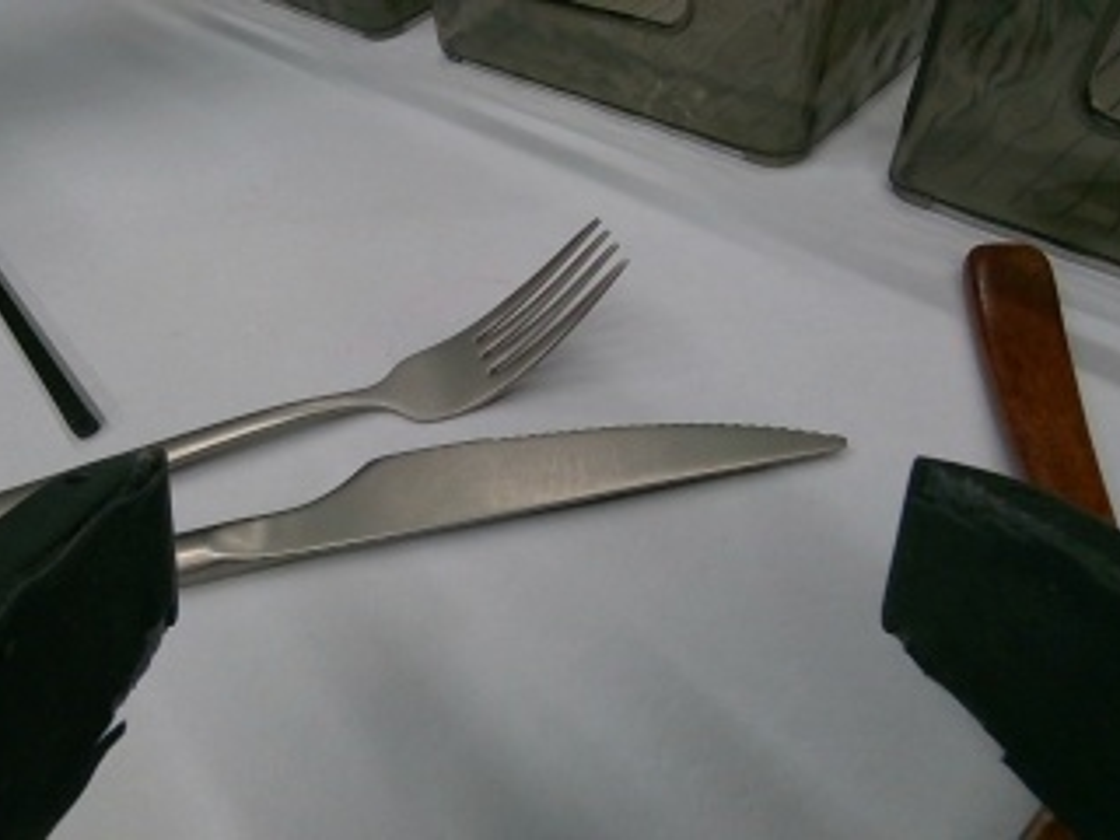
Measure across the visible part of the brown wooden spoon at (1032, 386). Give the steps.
Actual size ≈ 1.4 cm
Edge pixels: (1000, 395), (1074, 376)
Size in pixels = √((1074 − 1000)² + (395 − 376)²) = 76 px
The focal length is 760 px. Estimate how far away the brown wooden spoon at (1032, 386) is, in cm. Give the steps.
Distance = focal length × actual size ÷ size in pixels = 760 × 1.4 ÷ 76 = 14.0 cm
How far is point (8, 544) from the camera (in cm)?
6.2
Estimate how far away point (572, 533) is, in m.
0.151
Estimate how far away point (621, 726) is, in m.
0.127
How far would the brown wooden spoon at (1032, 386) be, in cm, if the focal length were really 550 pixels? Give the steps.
Distance = focal length × actual size ÷ size in pixels = 550 × 1.4 ÷ 76 = 10.1 cm
